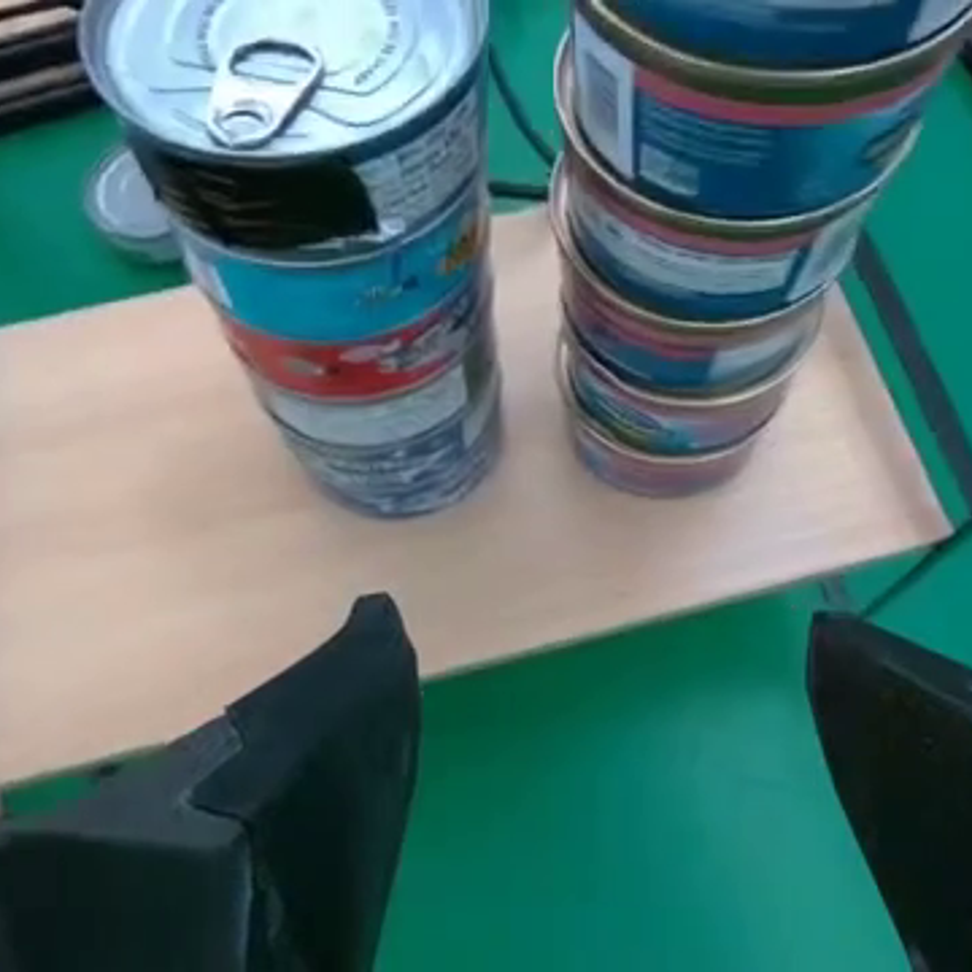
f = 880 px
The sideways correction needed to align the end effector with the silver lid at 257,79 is 0.070 meters to the left.
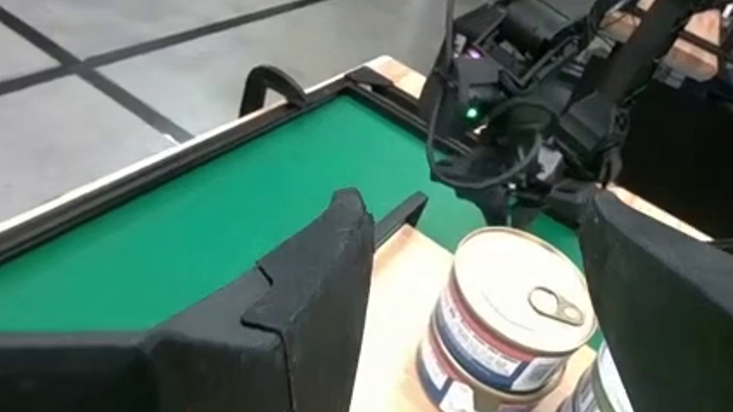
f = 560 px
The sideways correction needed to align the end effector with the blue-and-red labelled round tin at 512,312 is 0.037 meters to the right.
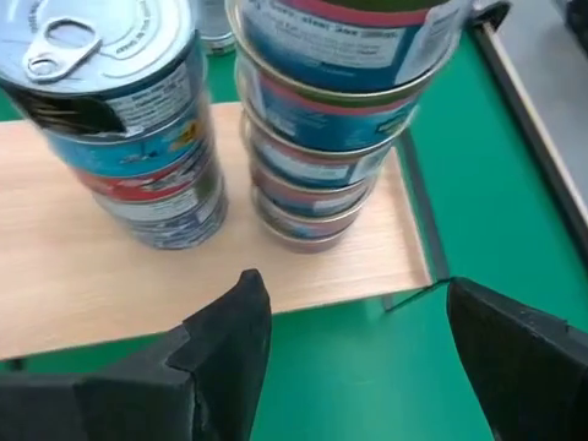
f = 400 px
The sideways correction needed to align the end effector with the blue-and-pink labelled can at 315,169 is 0.017 meters to the left.
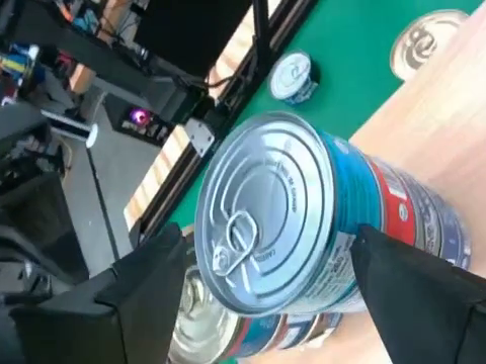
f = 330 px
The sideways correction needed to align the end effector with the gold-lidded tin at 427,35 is 0.207 meters to the right.
